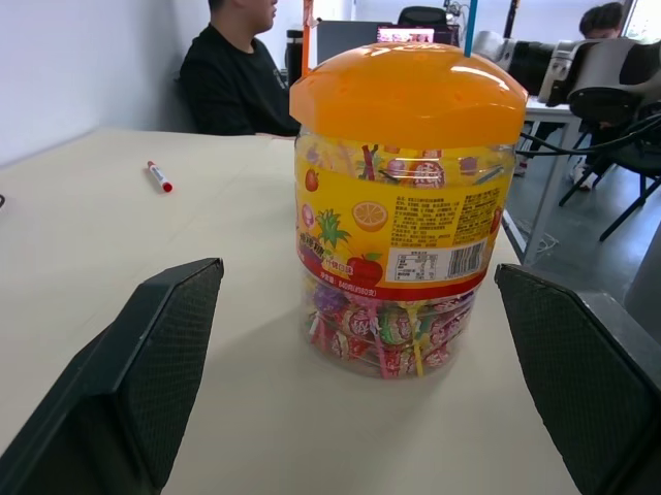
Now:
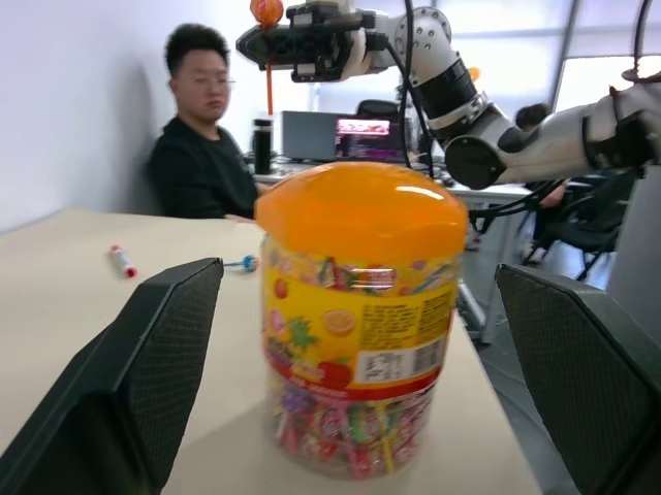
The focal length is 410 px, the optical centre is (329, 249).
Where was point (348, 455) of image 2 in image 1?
[378, 355]
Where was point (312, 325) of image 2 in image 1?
[341, 218]
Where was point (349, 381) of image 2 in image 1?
[379, 278]
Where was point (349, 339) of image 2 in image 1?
[380, 234]
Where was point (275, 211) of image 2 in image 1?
[306, 95]
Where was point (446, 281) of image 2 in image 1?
[494, 175]
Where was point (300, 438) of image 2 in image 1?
[330, 336]
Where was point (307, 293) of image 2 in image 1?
[337, 183]
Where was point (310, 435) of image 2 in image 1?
[340, 333]
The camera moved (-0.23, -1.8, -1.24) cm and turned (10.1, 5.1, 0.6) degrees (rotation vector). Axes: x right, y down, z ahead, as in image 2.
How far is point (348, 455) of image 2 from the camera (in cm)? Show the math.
Match in image 1: (378, 355)
Lens distortion: small
Corrected for the turn = (378, 355) rotated by (-10.1, -5.1, -0.6) degrees = (345, 435)
Shift in y = 435 - 455 = -20 px
Pixels from centre = 435 - 249 = 186 px
Depth = (focal length * move down - pixels from centre * move ahead) / shift = (410 * (-1.8) - 186 * (-1.24)) / (-20) = (-738 - (-230.64)) / (-20) = -507.36 / (-20) = 25.4 cm
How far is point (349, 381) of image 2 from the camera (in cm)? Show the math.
Match in image 1: (379, 278)
Lens distortion: small
Corrected for the turn = (379, 278) rotated by (-10.1, -5.1, -0.6) degrees = (344, 352)
Shift in y = 352 - 381 = -29 px
Pixels from centre = 352 - 249 = 103 px
Depth = (focal length * move down - pixels from centre * move ahead) / shift = (410 * (-1.8) - 103 * (-1.24)) / (-29) = (-738 - (-127.72)) / (-29) = -610.28 / (-29) = 21.0 cm
